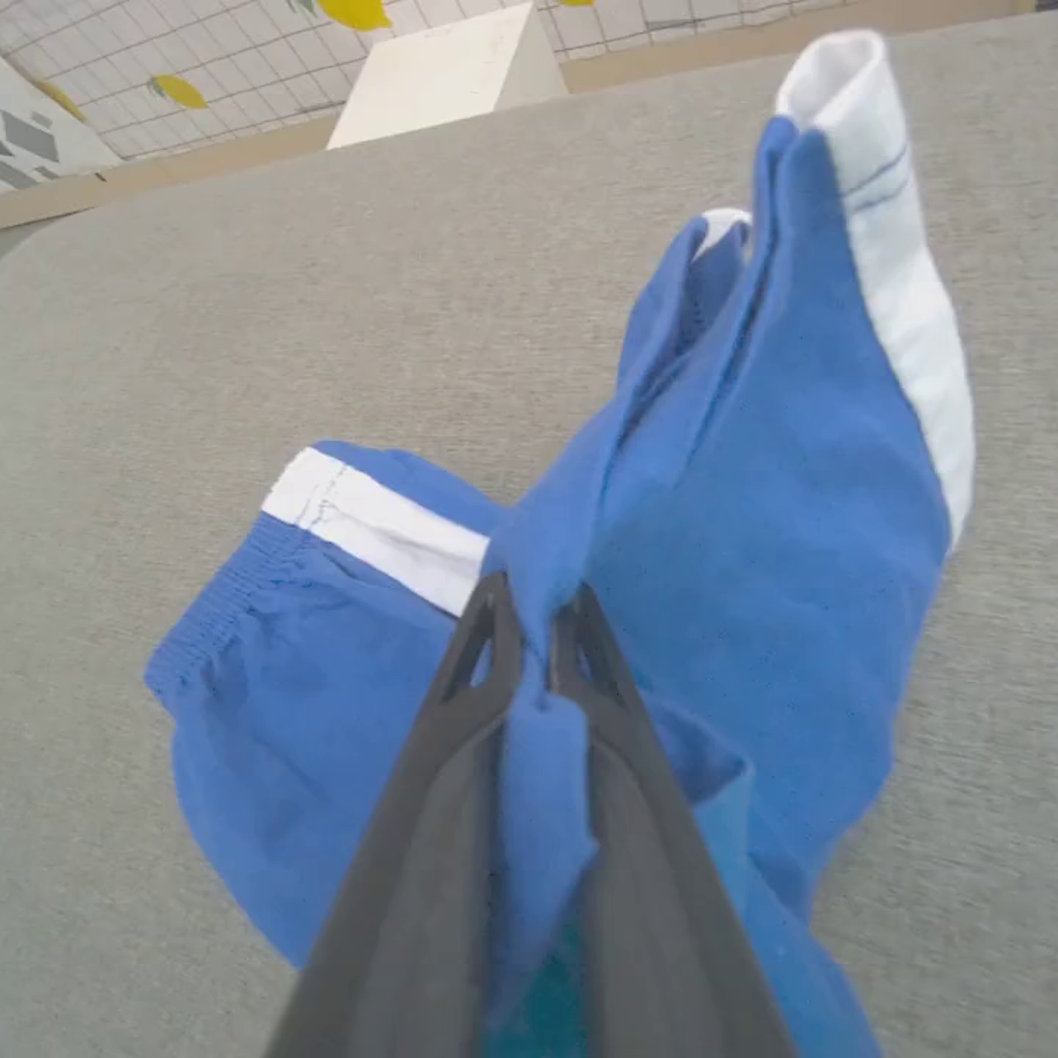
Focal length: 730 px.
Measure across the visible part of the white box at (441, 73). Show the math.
Physical size ≈ 24.0 cm
Opposite edges: (350, 94), (550, 48)
Size in pixels = sqrt((550 - 350)^2 + (94 - 48)^2) = 205 px
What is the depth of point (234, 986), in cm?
23.3
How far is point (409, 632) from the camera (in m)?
0.19
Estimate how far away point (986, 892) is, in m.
0.16
